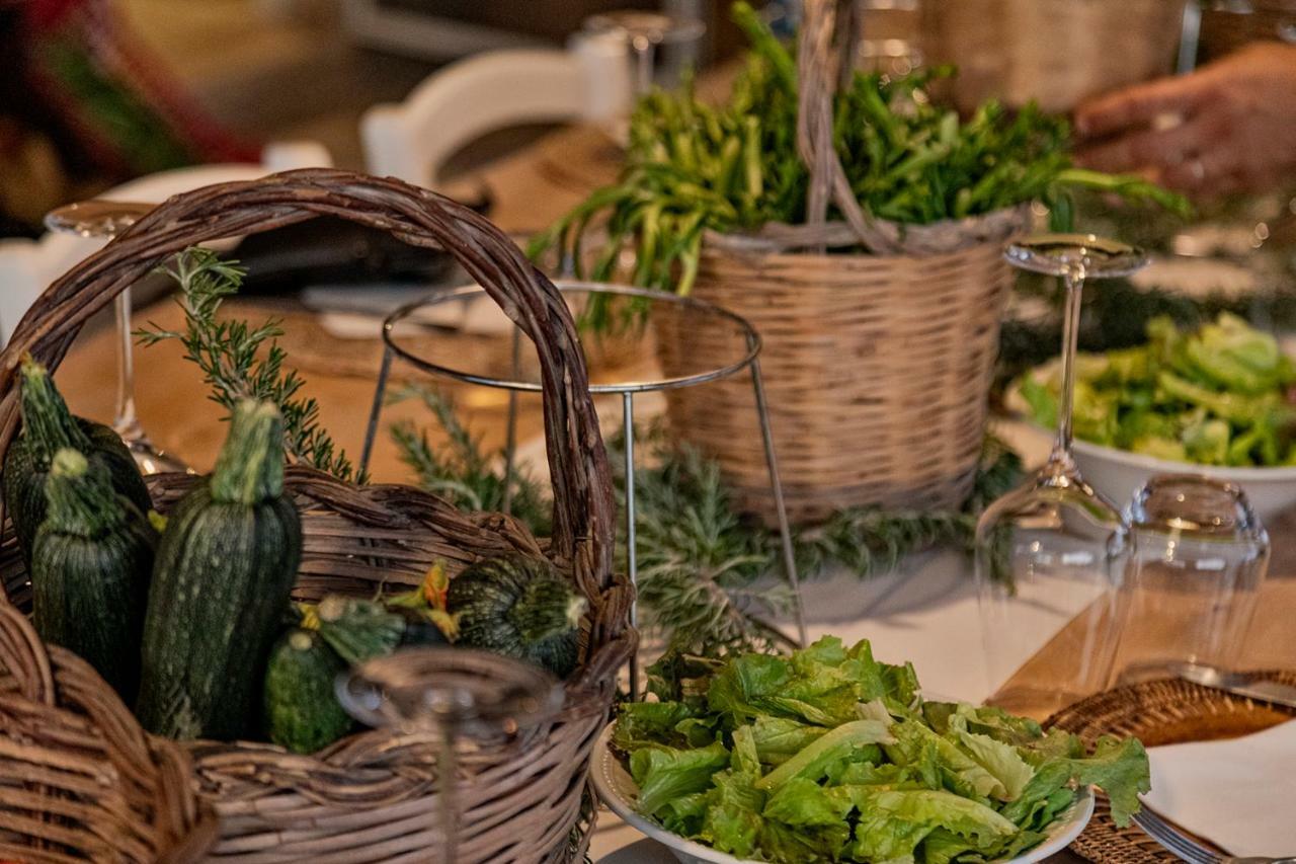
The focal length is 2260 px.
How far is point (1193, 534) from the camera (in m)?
1.154
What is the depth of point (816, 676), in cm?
97.1
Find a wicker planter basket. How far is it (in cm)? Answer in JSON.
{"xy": [849, 377], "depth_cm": 123.2}
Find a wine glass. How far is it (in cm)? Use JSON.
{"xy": [1054, 527], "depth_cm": 112.3}
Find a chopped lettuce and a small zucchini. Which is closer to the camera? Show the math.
Chopped lettuce: at (855, 763), depth ≈ 92.5 cm
Small zucchini: at (222, 587), depth ≈ 82.1 cm
Depths: 82.1 < 92.5
Closer: small zucchini
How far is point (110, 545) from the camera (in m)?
0.848
